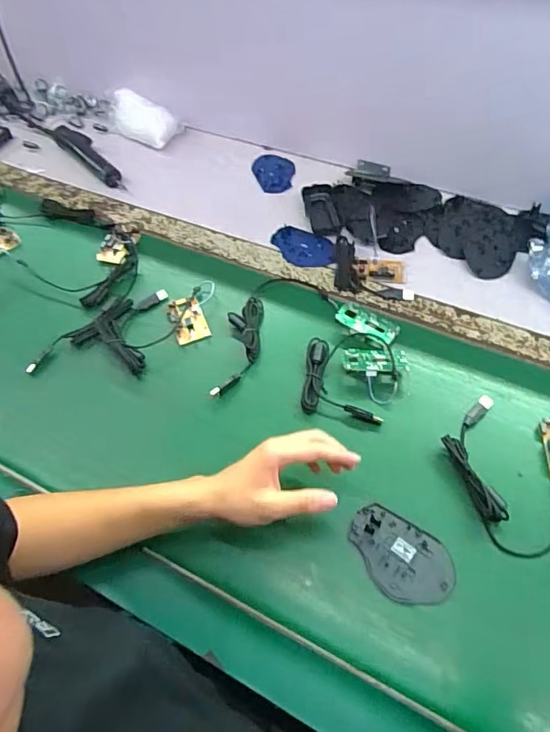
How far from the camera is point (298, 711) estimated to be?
42.3 centimetres

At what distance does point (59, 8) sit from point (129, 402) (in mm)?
863

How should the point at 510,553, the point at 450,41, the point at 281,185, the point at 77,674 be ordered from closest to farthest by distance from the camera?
the point at 77,674 < the point at 510,553 < the point at 450,41 < the point at 281,185

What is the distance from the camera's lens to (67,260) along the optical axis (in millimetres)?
803

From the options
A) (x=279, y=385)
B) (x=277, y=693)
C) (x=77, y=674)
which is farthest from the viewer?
(x=279, y=385)

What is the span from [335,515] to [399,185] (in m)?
0.57

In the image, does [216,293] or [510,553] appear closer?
[510,553]

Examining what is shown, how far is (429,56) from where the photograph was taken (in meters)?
0.72

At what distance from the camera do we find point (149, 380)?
65.2 cm

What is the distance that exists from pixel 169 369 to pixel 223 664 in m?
0.35

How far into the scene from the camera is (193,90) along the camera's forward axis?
96.1cm

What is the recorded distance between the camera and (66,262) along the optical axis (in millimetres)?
800

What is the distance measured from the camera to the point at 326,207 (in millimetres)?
798

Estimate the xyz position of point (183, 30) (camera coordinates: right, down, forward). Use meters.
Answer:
(-0.166, -0.608, 0.889)

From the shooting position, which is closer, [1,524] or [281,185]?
[1,524]

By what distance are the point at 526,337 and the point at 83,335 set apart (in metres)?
0.60

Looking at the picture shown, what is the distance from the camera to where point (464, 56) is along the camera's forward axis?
0.69 metres

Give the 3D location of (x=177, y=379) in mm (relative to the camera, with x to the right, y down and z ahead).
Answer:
(-129, 17, 651)

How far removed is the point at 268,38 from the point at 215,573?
2.706ft

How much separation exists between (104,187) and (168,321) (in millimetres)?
359

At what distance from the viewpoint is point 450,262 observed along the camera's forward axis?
28.73 inches

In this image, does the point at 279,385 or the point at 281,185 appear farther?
the point at 281,185

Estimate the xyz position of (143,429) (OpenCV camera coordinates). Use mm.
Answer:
(-167, 81, 627)
